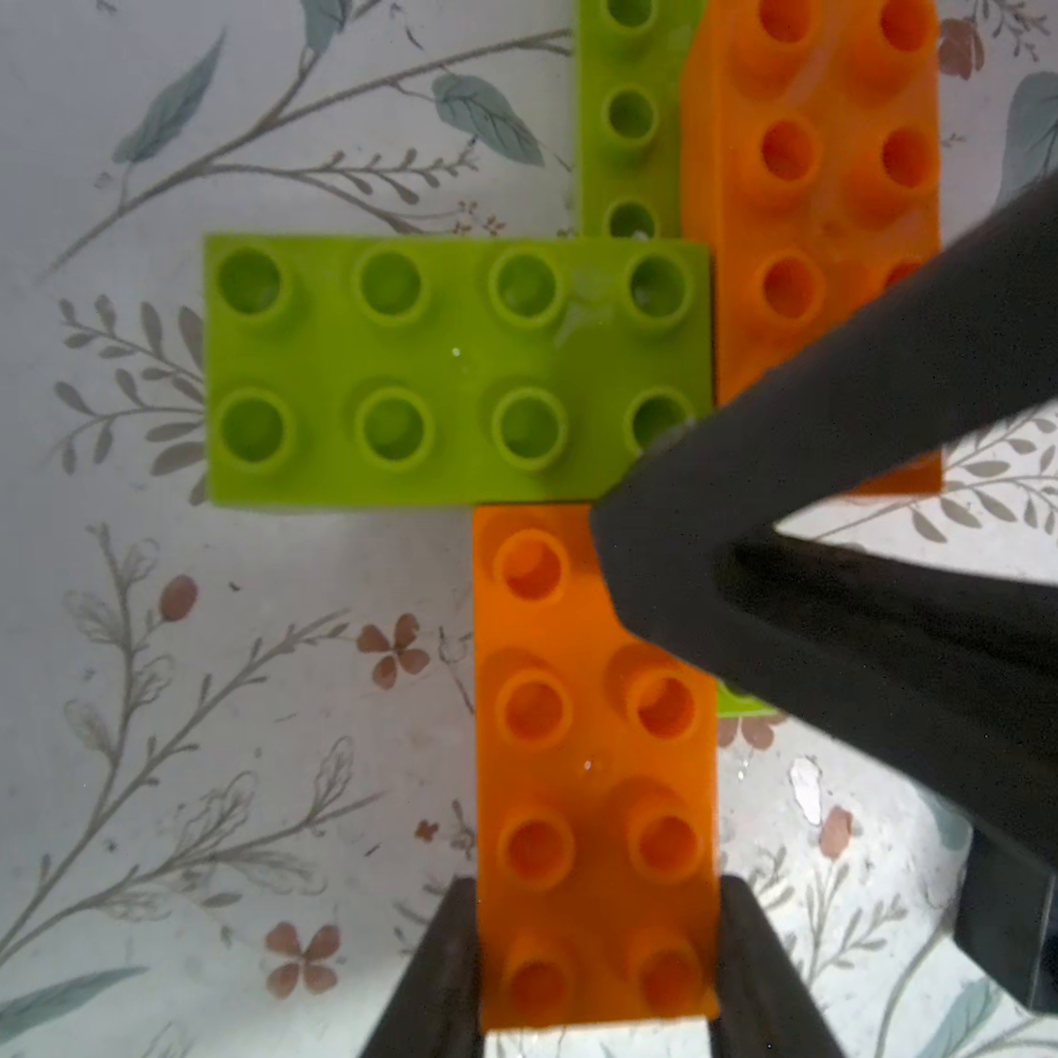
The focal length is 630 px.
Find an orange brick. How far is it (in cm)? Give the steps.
Location: (598, 717)
Opposite edges: (477, 768), (716, 764)
Size in the image = √((716 − 477)² + (768 − 764)²) = 239 px
Actual size ≈ 3.1 cm
Distance = focal length × actual size ÷ size in the image = 630 × 3.1 ÷ 239 = 8.2 cm
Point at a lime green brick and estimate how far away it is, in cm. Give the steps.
Location: (423, 371)
Opposite edges: (208, 370), (710, 376)
Size in the image = √((710 − 208)² + (376 − 370)²) = 502 px
Actual size ≈ 6.3 cm
Distance = focal length × actual size ÷ size in the image = 630 × 6.3 ÷ 502 = 7.9 cm
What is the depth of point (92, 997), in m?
0.107
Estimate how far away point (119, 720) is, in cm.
10.7
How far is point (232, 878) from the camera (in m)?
0.108
